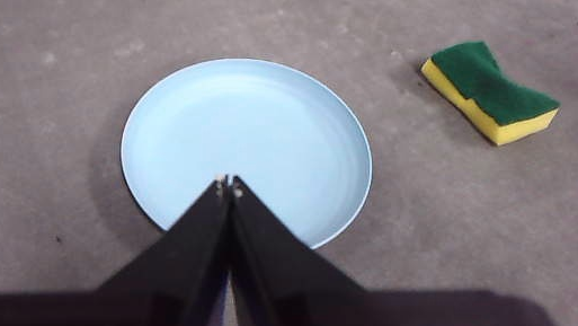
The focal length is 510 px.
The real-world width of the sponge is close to 5.5cm.
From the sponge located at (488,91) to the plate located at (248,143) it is 23.0cm.
